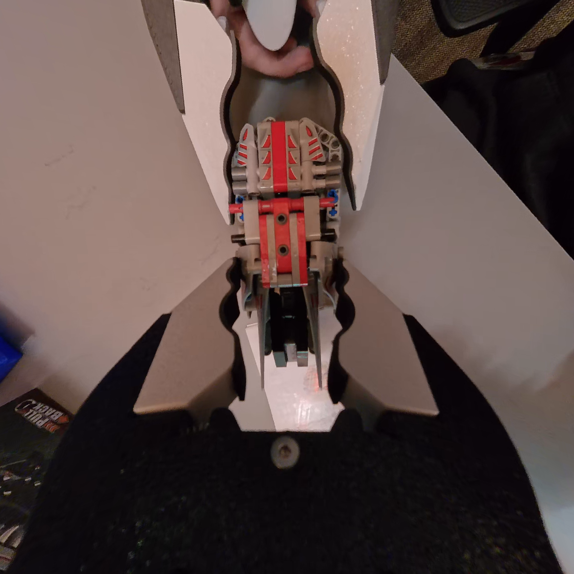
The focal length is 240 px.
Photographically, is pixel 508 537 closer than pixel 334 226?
Yes

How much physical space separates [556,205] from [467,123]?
124 mm

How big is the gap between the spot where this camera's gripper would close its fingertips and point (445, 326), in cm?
17.1

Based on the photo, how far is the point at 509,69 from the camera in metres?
0.272

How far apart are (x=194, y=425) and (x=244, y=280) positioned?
8.5 cm

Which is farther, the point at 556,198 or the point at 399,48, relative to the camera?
the point at 399,48

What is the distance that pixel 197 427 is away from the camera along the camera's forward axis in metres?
0.065

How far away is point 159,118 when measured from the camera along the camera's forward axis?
203mm

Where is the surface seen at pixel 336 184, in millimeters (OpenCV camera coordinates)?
(29, -59, 140)

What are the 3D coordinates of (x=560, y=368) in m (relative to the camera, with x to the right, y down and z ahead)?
(0.256, 0.077, 0.226)

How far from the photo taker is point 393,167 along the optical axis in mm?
204

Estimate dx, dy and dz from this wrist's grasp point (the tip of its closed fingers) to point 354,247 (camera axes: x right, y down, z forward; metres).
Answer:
(0.060, -0.021, 0.063)

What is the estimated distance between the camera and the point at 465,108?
0.268 meters

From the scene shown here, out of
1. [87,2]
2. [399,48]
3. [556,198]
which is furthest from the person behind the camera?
[399,48]

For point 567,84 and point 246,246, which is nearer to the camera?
point 246,246

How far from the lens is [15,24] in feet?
0.638

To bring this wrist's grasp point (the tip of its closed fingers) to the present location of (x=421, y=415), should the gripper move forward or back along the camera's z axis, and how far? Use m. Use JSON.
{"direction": "back", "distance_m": 0.092}

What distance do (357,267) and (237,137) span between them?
0.152 m

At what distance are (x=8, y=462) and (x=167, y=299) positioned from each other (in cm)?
17.3

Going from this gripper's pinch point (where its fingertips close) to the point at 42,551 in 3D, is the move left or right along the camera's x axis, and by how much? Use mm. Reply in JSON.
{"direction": "left", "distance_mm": 41}

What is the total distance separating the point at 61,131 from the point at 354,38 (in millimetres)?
246

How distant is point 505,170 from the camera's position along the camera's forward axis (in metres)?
0.246

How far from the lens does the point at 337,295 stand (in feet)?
0.472

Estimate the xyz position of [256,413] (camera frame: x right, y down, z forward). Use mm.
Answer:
(-31, 128, 244)

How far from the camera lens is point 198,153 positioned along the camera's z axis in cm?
13.7

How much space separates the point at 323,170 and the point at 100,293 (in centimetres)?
23.0

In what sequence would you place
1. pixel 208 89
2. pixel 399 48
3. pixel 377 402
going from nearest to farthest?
1. pixel 377 402
2. pixel 208 89
3. pixel 399 48
